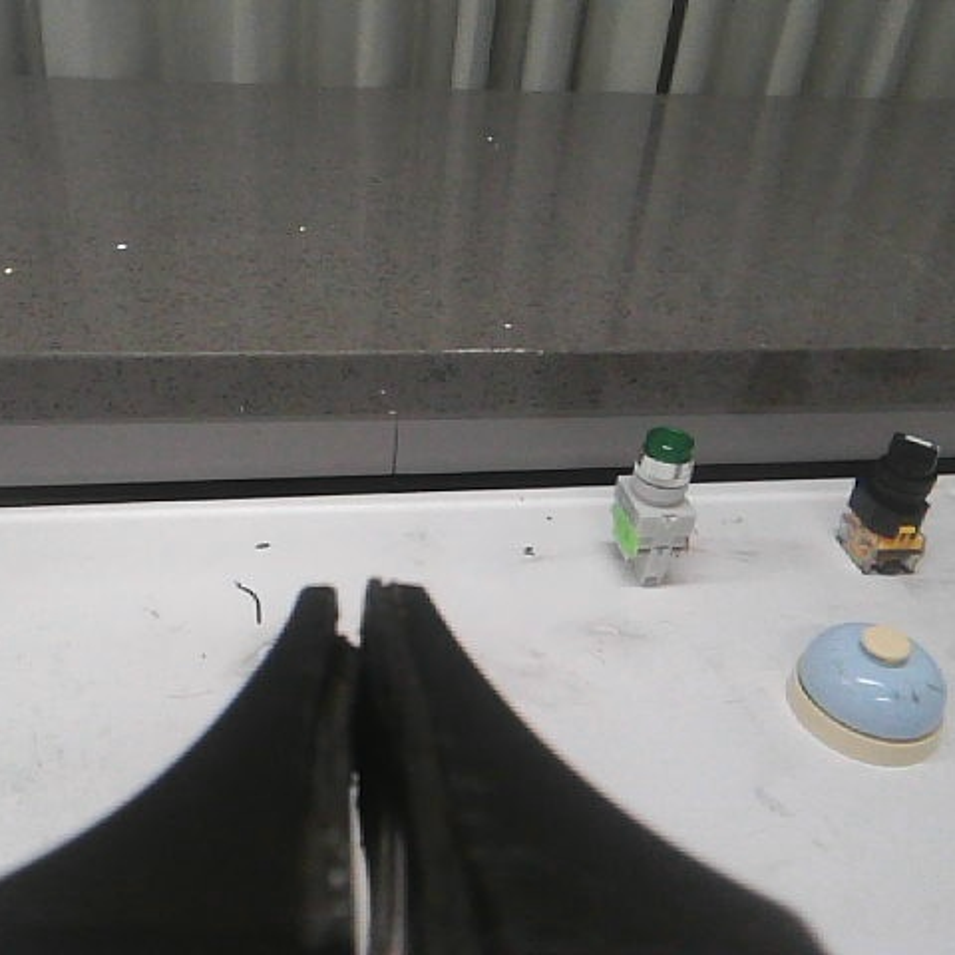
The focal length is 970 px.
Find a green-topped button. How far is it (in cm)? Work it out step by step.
Position in the image: (669, 446)
Opposite edges: (646, 440), (693, 450)
Size in the image = sqrt((693 - 646)**2 + (450 - 440)**2) = 48 px
Real size ~ 2.3 cm
Depth = focal length * real size / size in the image = 970 * 2.3 / 48 = 46.5 cm
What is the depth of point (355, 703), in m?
0.108
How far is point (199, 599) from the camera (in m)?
0.491
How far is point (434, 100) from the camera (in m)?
1.033
